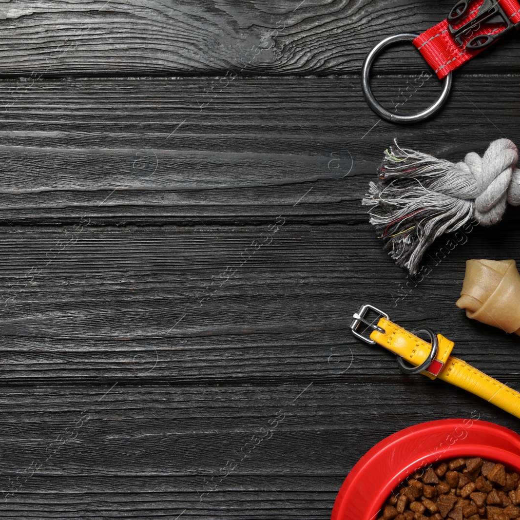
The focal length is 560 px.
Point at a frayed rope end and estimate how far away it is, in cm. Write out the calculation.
Position in the image: (416, 203)
Opposite edges: (401, 266), (429, 155)
Apparent span = √((429 − 401)² + (266 − 155)²) = 114 px
Actual span ≈ 6.1 cm
Distance = focal length × actual span / apparent span = 560 × 6.1 / 114 = 30.0 cm
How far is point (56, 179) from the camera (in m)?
0.319
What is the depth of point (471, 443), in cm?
27.9
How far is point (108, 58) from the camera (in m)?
0.322
